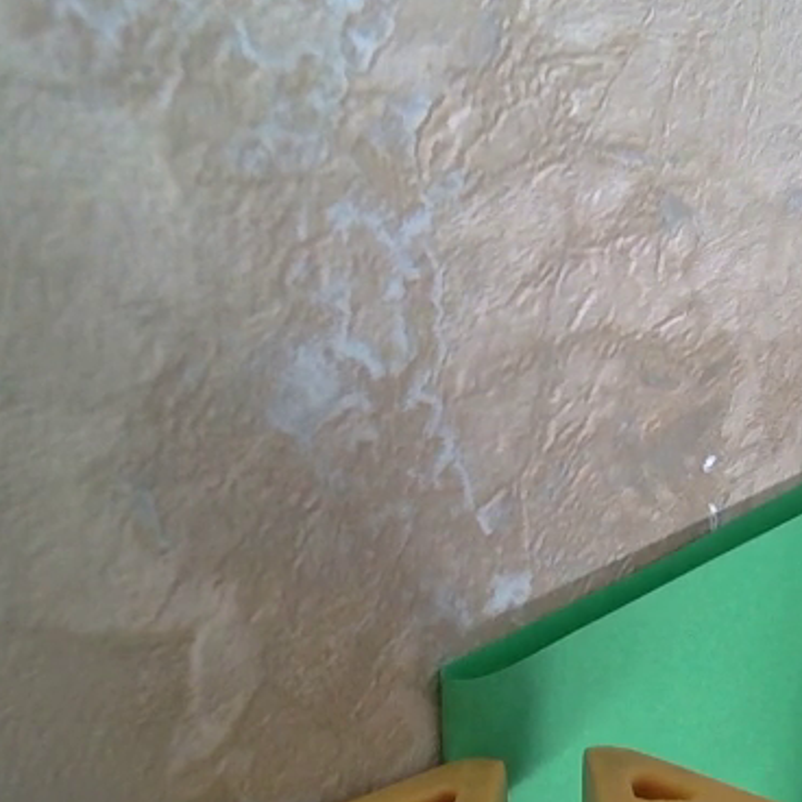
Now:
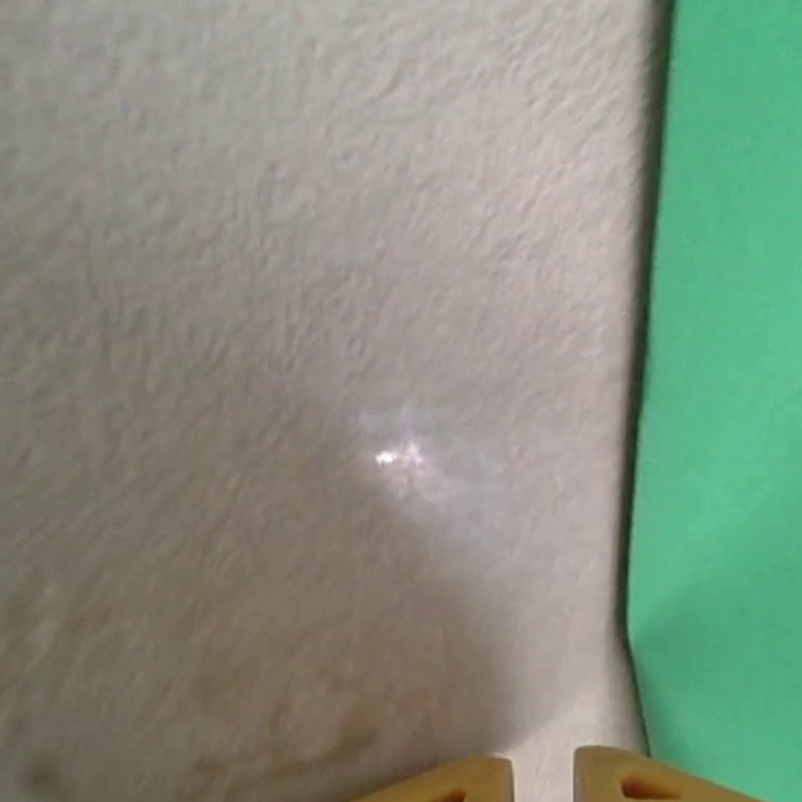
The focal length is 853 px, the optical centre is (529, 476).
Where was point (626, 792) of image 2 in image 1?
on the gripper
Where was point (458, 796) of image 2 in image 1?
on the gripper
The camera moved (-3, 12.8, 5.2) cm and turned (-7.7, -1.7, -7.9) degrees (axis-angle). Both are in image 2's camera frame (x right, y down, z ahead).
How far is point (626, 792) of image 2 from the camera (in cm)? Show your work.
In image 1: it moves with the camera, so can't triangulate
Estimated depth ≈ 8.1 cm
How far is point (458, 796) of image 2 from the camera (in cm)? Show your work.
In image 1: it moves with the camera, so can't triangulate
Estimated depth ≈ 8.1 cm
